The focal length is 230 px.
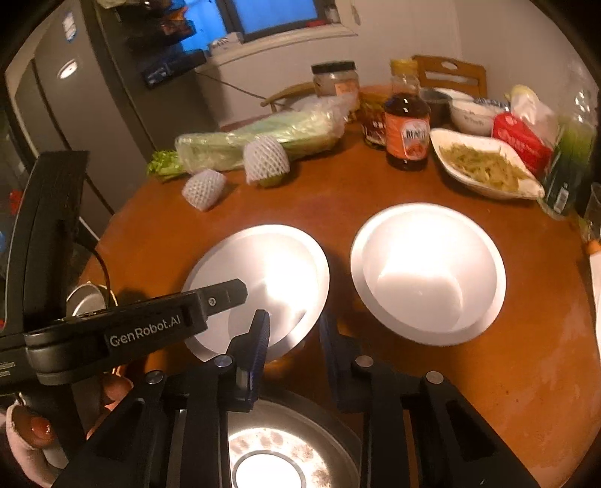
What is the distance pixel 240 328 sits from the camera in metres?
0.16

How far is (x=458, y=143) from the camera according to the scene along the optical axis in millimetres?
264

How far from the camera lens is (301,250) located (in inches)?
6.24

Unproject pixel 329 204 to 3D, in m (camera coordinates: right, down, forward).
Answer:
(0.039, -0.061, 0.264)

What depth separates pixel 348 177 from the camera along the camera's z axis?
290 mm

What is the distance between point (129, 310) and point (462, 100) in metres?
0.61

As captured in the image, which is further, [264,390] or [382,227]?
[382,227]

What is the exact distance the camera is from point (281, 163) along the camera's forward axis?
27.9cm

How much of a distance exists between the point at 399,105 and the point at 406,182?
0.327ft

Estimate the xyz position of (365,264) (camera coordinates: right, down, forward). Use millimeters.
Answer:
(43, 5, 142)

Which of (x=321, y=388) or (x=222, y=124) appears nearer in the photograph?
(x=321, y=388)

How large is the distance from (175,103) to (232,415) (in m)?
1.25

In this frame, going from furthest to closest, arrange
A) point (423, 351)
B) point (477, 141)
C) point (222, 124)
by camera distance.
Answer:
point (222, 124)
point (477, 141)
point (423, 351)

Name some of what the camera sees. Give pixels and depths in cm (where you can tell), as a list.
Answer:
- red tissue box (522, 143)
- metal pot lid (271, 451): 11.9 cm
- round wooden table (376, 195): 25.6 cm

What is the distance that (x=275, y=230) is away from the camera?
16.9 cm

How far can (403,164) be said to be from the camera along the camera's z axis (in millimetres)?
268

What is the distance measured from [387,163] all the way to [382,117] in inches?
2.77

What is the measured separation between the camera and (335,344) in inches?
3.59
